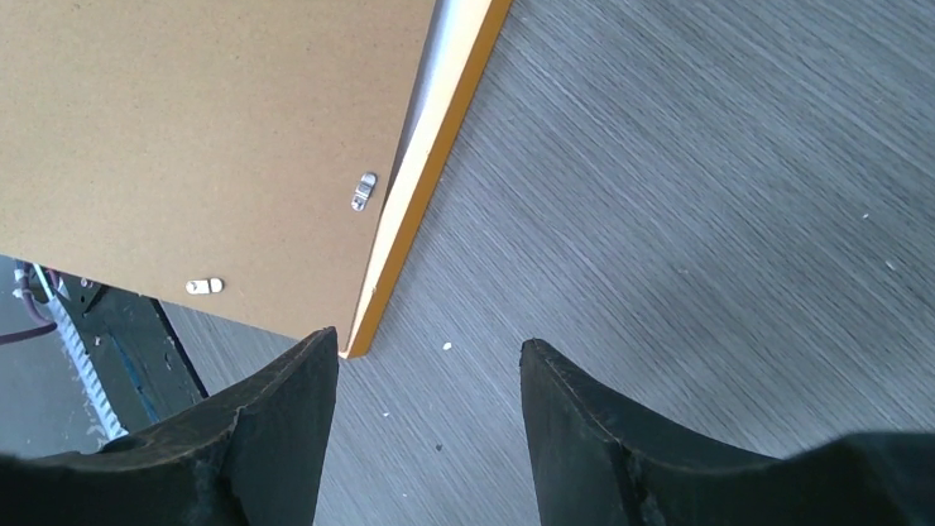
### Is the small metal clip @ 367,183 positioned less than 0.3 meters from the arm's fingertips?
Yes

